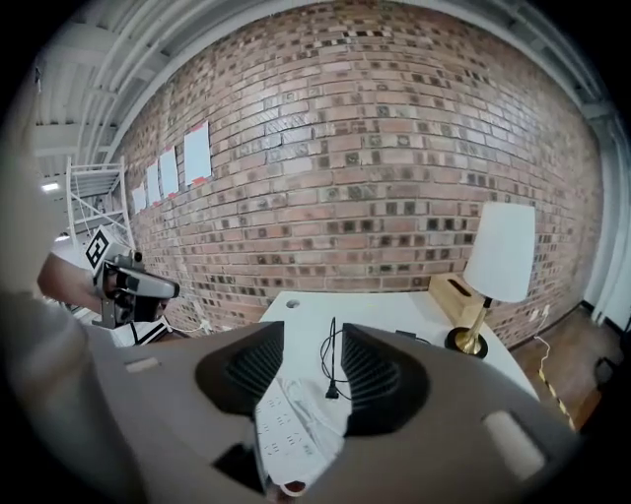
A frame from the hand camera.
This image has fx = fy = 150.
Quick one: depth of the red-brown brick wall near (375, 148)? Roughly is fine.

44 cm

Can you tell how far the point at (383, 211) is from the camera? Roughly is fine.

50 cm

What depth would a depth sensor at the camera report for the point at (334, 363)? Roughly is fine.

32 cm

Depth estimate for the point at (332, 137), please. Roughly is fine.

46 cm

